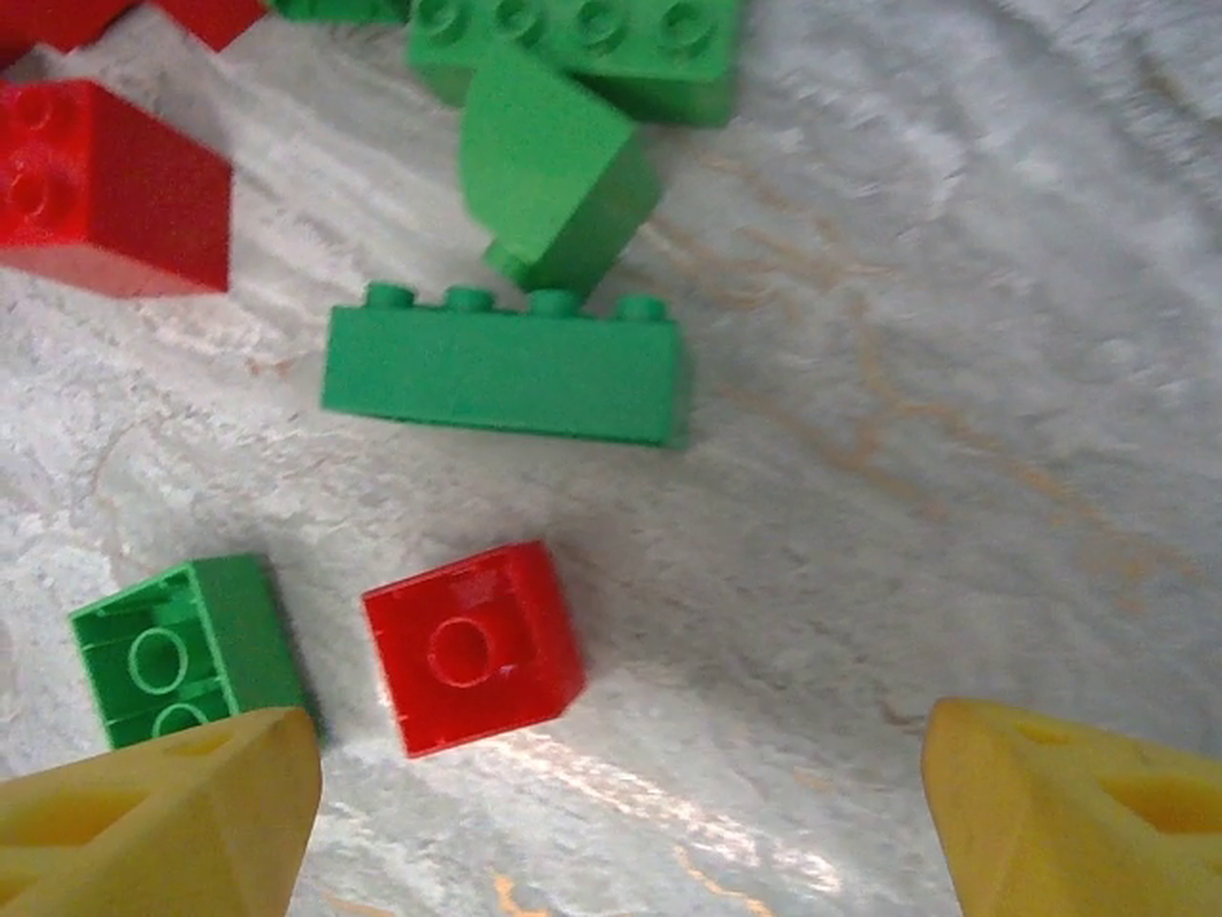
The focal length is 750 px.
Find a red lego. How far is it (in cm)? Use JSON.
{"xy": [474, 646], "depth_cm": 13.8}
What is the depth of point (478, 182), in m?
0.129
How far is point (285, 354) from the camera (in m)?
0.170
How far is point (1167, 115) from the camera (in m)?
0.136
